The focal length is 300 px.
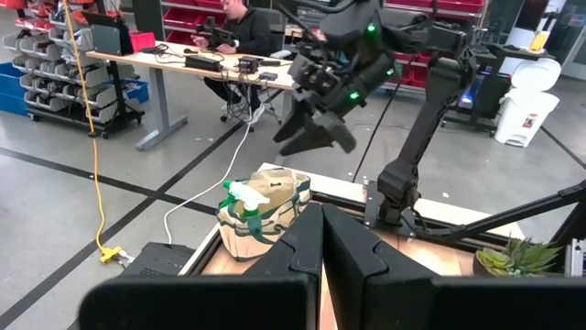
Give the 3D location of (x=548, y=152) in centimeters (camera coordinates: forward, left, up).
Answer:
(341.2, -295.0, 17.8)

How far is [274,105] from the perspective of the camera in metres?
3.37

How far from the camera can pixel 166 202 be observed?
80.66 inches

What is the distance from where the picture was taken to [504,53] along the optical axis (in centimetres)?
332.2

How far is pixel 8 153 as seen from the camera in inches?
92.90

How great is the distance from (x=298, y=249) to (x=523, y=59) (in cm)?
426.4

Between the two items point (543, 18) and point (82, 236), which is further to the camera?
point (543, 18)

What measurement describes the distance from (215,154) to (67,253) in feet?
4.31

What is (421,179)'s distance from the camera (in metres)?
2.67

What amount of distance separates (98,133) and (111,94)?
0.38 meters

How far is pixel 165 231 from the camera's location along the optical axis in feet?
5.98

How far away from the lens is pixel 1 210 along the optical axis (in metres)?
1.84

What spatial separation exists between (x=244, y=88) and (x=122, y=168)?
46.78 inches

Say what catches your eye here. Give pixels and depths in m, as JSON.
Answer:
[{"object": "person", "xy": [239, 28], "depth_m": 2.560}, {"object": "desk", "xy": [174, 62], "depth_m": 2.224}]

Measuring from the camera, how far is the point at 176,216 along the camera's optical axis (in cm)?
194.2

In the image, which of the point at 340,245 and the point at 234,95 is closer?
the point at 340,245

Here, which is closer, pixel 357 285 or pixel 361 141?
pixel 357 285

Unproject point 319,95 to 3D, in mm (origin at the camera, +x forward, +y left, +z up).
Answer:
(424, -34, 103)
